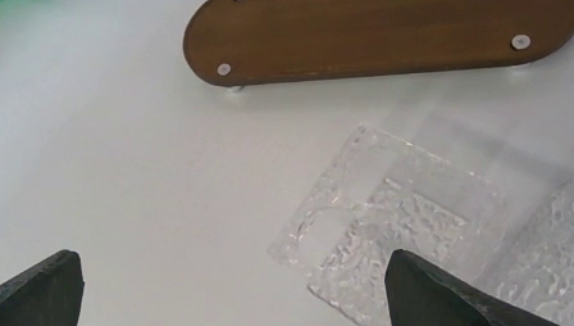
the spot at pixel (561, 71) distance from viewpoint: 0.41 metres
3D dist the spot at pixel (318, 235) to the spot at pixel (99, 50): 0.30 metres
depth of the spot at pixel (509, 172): 0.39 metres
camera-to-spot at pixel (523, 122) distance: 0.40 metres
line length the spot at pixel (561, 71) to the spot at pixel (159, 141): 0.32 metres
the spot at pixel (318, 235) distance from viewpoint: 0.40 metres
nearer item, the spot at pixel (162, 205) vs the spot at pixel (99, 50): The spot at pixel (162, 205)
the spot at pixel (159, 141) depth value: 0.48 metres
